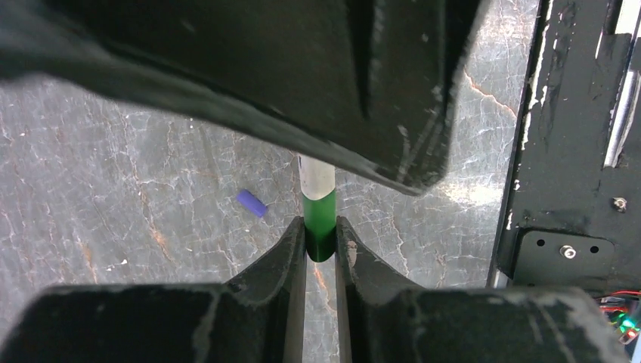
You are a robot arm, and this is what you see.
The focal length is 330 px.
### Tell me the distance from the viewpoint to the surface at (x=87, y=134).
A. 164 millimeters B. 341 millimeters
B.

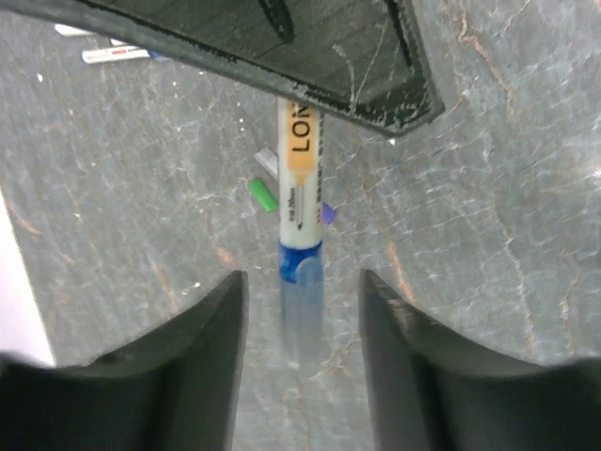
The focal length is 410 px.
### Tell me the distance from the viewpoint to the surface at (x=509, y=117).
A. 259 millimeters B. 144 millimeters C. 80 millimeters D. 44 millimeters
A.

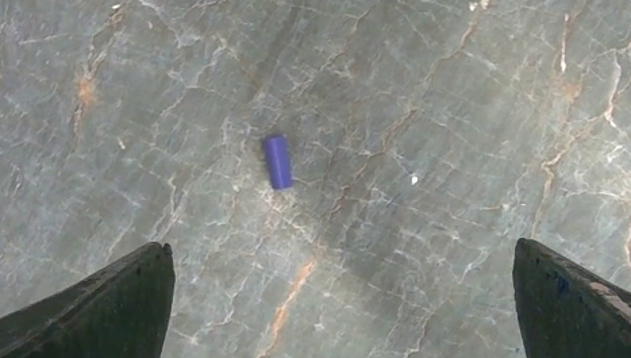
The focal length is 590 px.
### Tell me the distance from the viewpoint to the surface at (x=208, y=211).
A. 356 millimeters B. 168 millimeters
A.

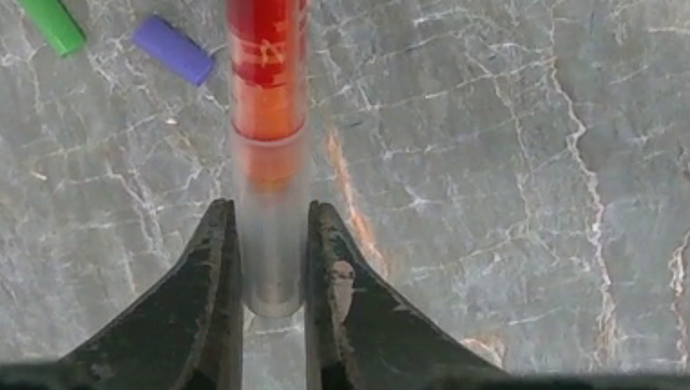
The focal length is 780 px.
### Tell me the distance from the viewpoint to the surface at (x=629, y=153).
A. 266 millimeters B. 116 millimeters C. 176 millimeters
A.

